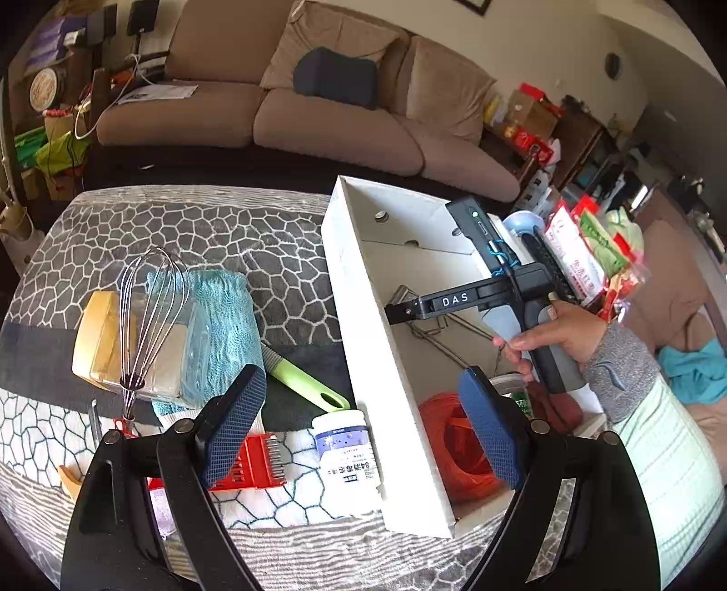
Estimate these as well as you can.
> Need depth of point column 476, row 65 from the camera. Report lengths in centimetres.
115.4
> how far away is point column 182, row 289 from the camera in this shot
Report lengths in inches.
9.9
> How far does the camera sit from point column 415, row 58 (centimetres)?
105.4
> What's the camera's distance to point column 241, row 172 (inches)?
33.3
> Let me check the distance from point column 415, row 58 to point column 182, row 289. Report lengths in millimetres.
1526
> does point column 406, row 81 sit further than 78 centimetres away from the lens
Yes.
